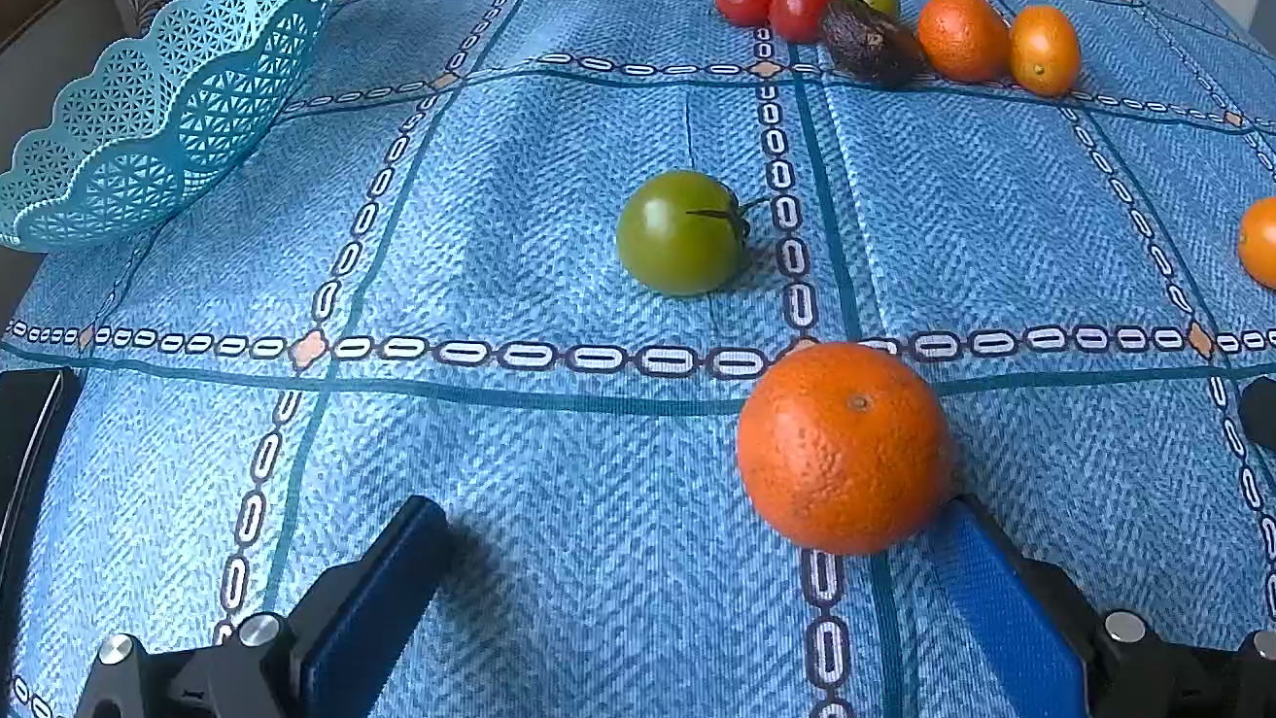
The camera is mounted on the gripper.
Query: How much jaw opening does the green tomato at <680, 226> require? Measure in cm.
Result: 2.9 centimetres.
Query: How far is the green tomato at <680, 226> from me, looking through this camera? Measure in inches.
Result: 5.0 inches.
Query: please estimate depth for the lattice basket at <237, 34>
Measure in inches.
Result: 9.0 inches.
